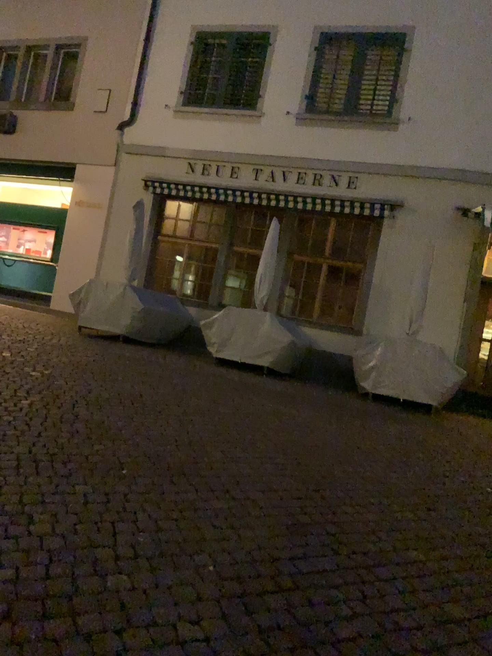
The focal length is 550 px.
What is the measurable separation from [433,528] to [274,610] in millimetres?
1518

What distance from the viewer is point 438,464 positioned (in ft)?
15.5

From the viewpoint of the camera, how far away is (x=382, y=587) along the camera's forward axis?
2.52 meters

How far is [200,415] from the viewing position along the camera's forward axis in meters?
4.93

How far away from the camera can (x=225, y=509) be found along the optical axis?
3057 millimetres

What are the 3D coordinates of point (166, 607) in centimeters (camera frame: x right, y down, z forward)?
(-30, 110, 209)

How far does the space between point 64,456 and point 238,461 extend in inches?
47.9

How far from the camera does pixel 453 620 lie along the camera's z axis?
2363mm

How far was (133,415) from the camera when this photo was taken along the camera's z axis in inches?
178

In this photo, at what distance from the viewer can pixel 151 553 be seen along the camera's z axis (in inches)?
96.6

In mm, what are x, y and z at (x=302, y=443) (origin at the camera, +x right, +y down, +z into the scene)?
(487, 1042, 4641)

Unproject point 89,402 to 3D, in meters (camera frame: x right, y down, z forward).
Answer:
(-1.31, 0.68, 4.59)

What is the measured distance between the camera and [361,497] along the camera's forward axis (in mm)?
3619

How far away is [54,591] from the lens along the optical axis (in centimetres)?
204

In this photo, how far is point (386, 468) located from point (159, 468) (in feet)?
6.17

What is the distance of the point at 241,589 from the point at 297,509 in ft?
3.25
